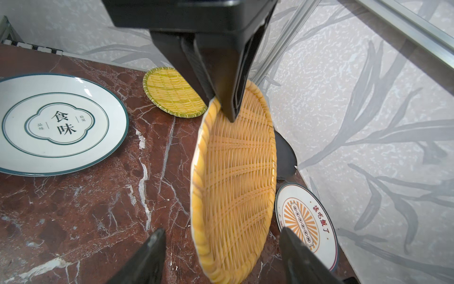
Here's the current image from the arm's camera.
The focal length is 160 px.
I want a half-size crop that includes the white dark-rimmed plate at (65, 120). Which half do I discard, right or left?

Right.

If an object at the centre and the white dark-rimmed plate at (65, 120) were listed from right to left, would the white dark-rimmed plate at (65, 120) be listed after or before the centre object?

After.

